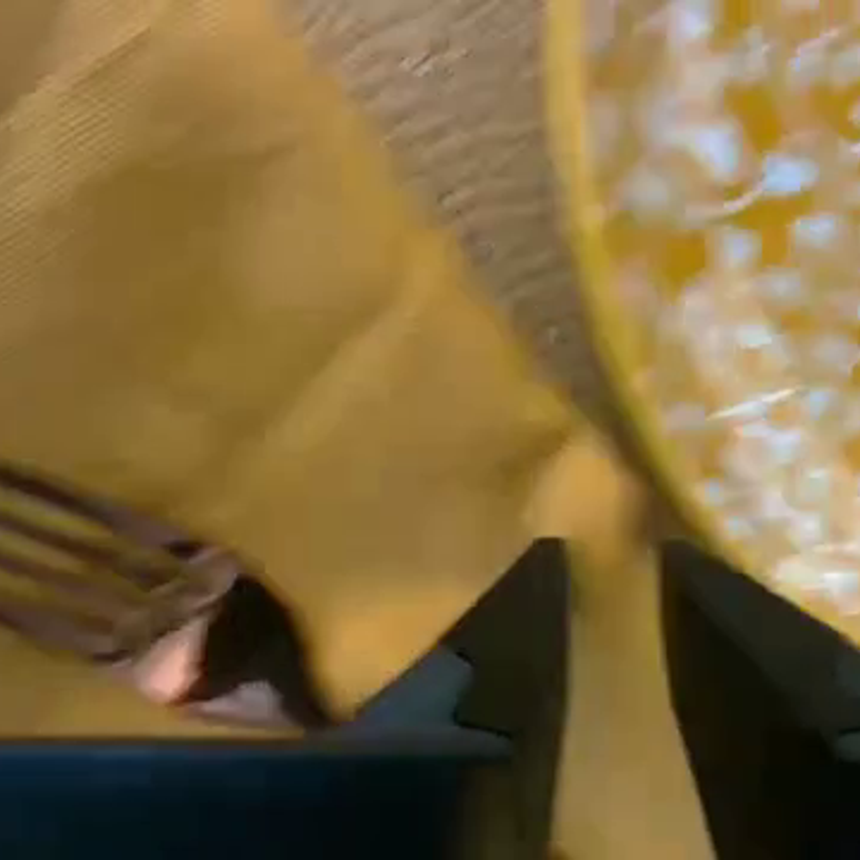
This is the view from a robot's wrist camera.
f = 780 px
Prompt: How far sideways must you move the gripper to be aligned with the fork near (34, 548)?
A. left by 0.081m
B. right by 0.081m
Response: A

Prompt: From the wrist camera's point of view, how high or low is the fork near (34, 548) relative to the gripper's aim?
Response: Up by 0.004m

